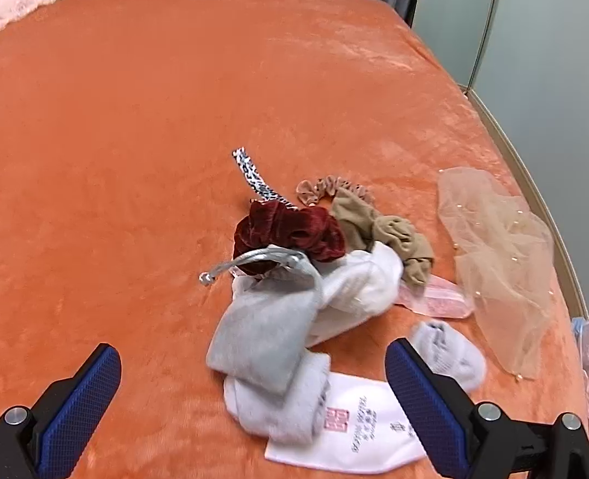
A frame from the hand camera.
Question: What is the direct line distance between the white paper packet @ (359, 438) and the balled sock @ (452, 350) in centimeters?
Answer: 8.3cm

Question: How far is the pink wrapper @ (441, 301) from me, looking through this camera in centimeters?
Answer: 27.3cm

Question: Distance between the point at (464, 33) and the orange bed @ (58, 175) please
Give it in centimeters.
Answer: 217.4cm

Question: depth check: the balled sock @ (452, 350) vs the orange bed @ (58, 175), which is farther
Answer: the orange bed

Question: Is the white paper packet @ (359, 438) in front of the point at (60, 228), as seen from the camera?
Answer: yes

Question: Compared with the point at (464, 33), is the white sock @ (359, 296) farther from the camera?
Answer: no

